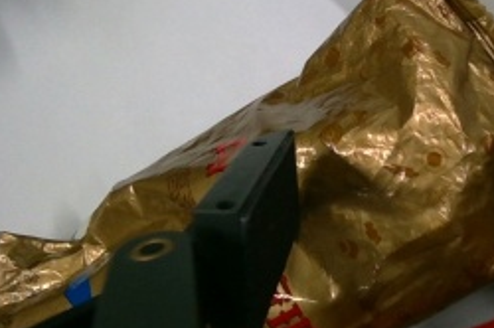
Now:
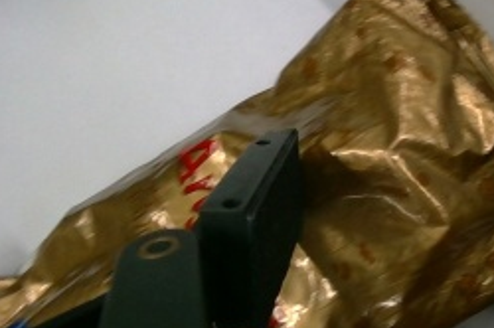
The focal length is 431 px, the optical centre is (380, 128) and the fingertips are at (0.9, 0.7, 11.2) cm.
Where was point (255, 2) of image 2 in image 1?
[277, 8]
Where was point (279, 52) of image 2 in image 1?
[299, 51]
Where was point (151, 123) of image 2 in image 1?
[184, 115]
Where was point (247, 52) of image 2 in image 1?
[271, 52]
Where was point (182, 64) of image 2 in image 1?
[212, 64]
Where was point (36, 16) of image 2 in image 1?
[84, 25]
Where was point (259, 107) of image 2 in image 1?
[286, 97]
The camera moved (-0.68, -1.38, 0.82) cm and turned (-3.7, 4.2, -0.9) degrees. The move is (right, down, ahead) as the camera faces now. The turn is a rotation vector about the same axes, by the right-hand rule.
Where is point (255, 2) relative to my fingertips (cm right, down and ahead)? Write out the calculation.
Same point in image 1: (277, 8)
Lens distortion: small
Corrected for the turn = (277, 8) rotated by (3.7, -4.2, 0.9) degrees = (243, -27)
Disparity in y = -27 - 2 = -29 px
Pixels from centre = -27 - 128 = -155 px
Depth = (focal length · move down - pixels from centre · move ahead) / disparity = (431 · (-1.38) - (-155) · 0.82) / (-29) = (-594.78 - (-127.1)) / (-29) = -467.68 / (-29) = 16.1 cm
Right of the camera = (x - centre x) · depth / focal length = (255 - 380) · 16.1 / 431 = -4.7 cm
Down from the camera = (y - centre y) · depth / focal length = (2 - 128) · 16.1 / 431 = -4.7 cm
From the fingertips = (right, down, depth) - fingertips = (-4.7, -4.7, 16.1) - (0.9, 0.7, 11.2) = (-5.6, -5.4, 4.9) cm
Is that point where the fingertips would close? no
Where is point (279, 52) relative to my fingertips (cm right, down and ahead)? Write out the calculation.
Same point in image 1: (299, 51)
Lens distortion: small
Corrected for the turn = (299, 51) rotated by (3.7, -4.2, 0.9) degrees = (266, 19)
Disparity in y = 19 - 52 = -33 px
Pixels from centre = 19 - 128 = -109 px
Depth = (focal length · move down - pixels from centre · move ahead) / disparity = (431 · (-1.38) - (-109) · 0.82) / (-33) = (-594.78 - (-89.38)) / (-33) = -505.4 / (-33) = 15.3 cm
Right of the camera = (x - centre x) · depth / focal length = (279 - 380) · 15.3 / 431 = -3.6 cm
Down from the camera = (y - centre y) · depth / focal length = (52 - 128) · 15.3 / 431 = -2.7 cm
From the fingertips = (right, down, depth) - fingertips = (-3.6, -2.7, 15.3) - (0.9, 0.7, 11.2) = (-4.5, -3.4, 4.1) cm
Is that point where the fingertips would close? no
